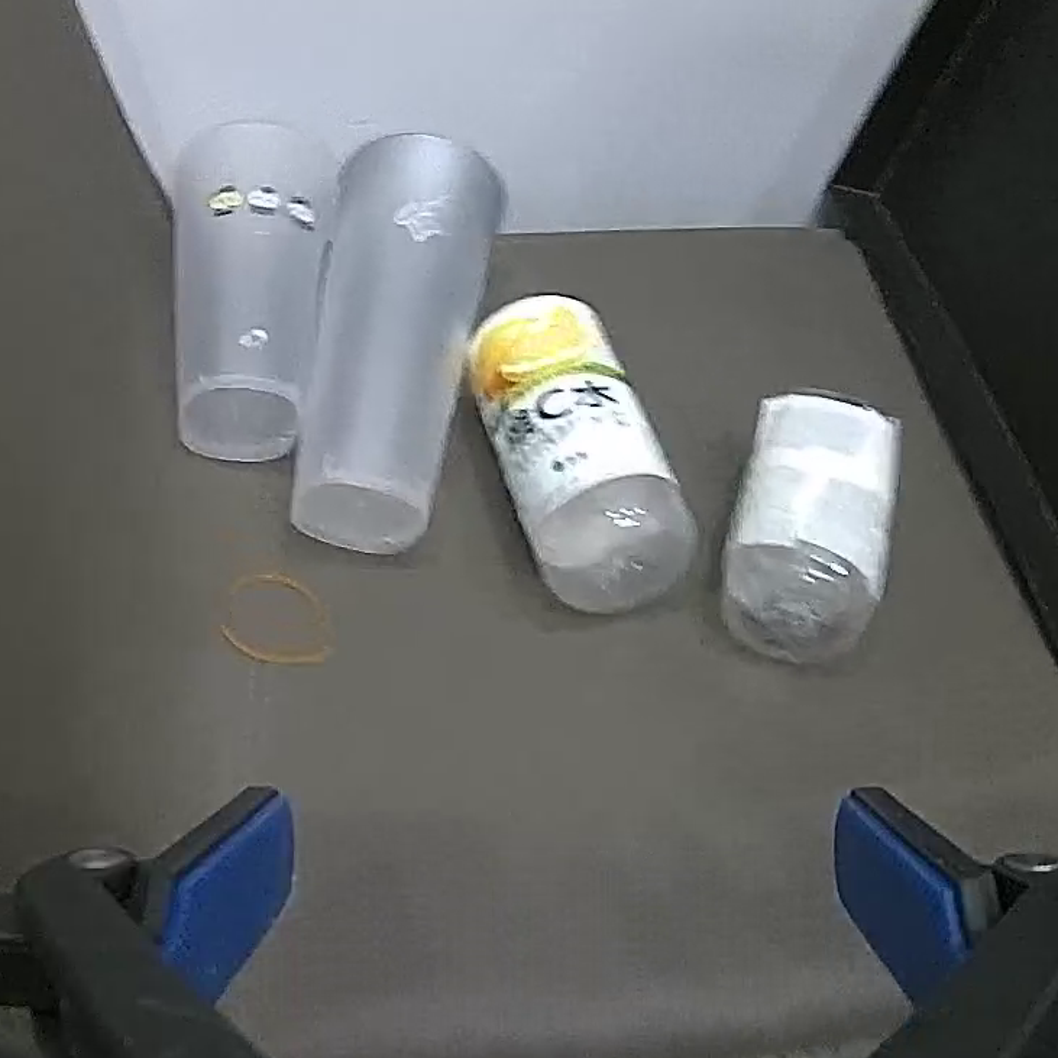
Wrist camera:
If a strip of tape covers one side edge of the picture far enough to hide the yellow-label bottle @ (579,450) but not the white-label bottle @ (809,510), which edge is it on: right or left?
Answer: Left.
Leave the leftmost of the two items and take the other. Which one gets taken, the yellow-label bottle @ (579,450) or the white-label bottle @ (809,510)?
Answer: The white-label bottle.
